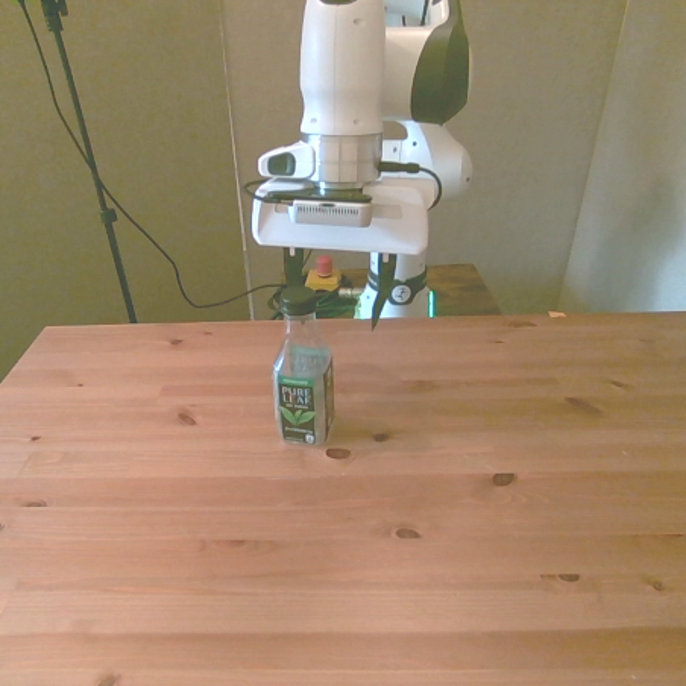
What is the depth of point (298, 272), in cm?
70.7
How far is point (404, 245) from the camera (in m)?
0.654
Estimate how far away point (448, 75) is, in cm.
62.2
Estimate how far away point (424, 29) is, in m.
0.636
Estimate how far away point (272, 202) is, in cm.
67.0
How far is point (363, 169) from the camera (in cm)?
61.7
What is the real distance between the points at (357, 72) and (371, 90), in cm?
2.4
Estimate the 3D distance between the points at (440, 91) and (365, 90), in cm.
9.8
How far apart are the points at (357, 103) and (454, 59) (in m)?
0.124
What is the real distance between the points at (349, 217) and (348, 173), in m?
0.055
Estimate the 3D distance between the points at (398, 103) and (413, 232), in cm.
14.3
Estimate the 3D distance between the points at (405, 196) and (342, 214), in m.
0.072
